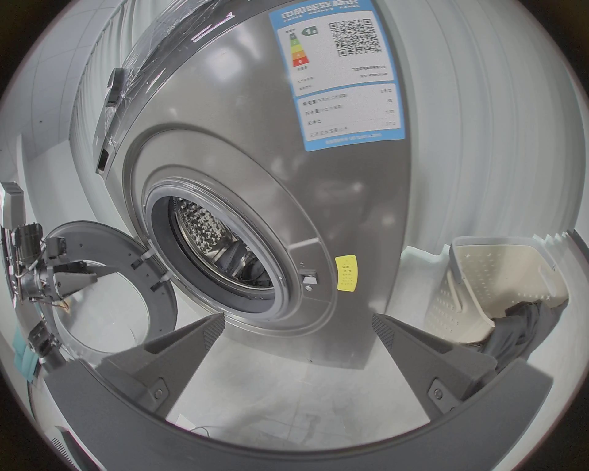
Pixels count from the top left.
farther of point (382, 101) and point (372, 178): point (372, 178)
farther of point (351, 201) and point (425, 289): point (425, 289)
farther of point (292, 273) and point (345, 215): point (292, 273)
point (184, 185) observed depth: 0.164m
